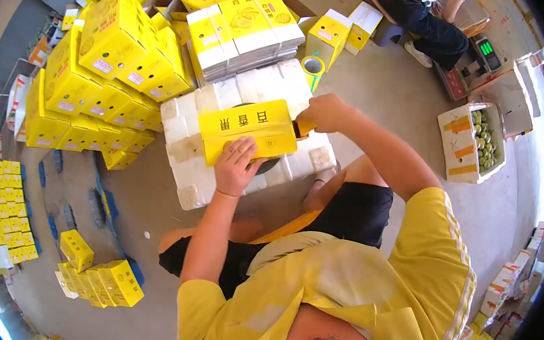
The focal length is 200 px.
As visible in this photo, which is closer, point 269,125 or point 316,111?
point 316,111

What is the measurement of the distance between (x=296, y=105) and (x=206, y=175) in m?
0.397

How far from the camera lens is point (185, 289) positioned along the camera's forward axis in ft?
1.058

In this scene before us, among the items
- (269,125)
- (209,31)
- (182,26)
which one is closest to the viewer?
(269,125)

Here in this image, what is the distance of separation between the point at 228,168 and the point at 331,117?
0.871 feet

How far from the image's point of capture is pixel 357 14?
0.718 metres

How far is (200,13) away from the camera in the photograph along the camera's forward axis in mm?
561

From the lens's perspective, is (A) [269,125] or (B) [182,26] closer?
(A) [269,125]

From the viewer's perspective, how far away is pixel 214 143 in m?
0.510

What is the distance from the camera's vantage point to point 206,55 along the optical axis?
573 mm

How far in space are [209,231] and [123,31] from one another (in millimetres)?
514

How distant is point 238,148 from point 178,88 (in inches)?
15.63

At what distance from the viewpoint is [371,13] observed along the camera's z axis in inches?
28.72

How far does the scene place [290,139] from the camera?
0.509m

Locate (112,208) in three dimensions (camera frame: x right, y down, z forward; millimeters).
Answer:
(-990, 258, 958)

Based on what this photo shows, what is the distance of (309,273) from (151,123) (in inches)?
34.39

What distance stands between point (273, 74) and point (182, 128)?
390 mm

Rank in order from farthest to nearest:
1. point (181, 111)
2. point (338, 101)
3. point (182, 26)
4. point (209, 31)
point (182, 26)
point (181, 111)
point (209, 31)
point (338, 101)

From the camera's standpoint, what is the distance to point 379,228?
0.491m

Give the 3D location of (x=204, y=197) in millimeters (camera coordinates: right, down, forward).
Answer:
(-237, 101, 688)

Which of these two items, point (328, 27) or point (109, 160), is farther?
point (109, 160)

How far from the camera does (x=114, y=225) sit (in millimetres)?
948

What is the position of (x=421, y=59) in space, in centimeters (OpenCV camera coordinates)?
(95.4, -65.8, 85.5)
